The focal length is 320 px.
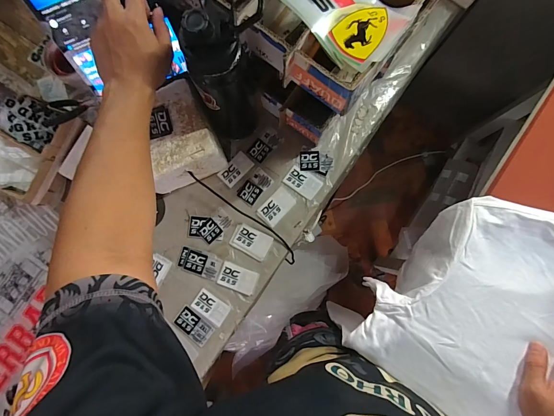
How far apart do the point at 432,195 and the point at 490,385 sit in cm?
68.0

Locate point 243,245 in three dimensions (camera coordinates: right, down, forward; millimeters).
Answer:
(-62, 69, 582)

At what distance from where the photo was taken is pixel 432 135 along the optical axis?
1.258 m

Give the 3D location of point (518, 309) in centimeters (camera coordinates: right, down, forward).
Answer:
(32.9, 13.8, 42.8)

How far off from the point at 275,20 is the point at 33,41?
0.572 metres

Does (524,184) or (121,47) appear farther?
(524,184)

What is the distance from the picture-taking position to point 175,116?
0.498 m

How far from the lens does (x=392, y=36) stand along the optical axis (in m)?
0.368

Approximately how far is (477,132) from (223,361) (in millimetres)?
1207

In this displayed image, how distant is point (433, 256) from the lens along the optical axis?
0.483 metres

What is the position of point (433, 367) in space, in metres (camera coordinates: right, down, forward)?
(0.215, 0.219, 0.433)

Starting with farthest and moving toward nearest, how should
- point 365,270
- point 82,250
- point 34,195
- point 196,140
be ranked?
point 365,270, point 34,195, point 196,140, point 82,250

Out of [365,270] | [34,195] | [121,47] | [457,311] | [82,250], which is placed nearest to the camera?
[82,250]

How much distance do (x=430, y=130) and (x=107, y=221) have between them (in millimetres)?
1268

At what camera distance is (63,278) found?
0.839ft

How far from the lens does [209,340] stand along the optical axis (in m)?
0.560

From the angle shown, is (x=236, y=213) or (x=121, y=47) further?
(x=236, y=213)

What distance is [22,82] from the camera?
658 millimetres

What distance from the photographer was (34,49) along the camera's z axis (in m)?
0.664

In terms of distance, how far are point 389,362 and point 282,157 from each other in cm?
37.9

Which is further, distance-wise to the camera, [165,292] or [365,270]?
[365,270]

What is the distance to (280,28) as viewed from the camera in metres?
0.452

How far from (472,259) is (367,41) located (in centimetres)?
32.0
